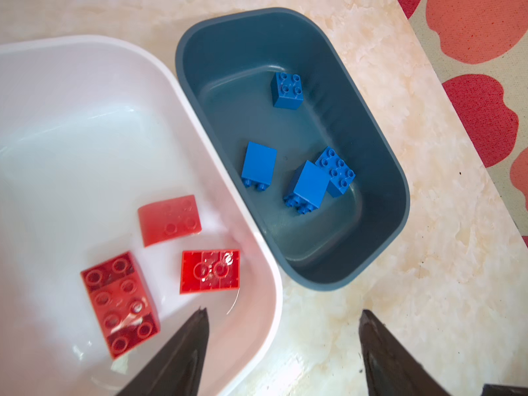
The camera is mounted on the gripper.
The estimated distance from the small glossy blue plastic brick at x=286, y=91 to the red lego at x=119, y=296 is 9.4 in.
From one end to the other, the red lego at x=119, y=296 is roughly 2.5 in.
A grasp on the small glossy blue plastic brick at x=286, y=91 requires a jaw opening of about 1.4 in.
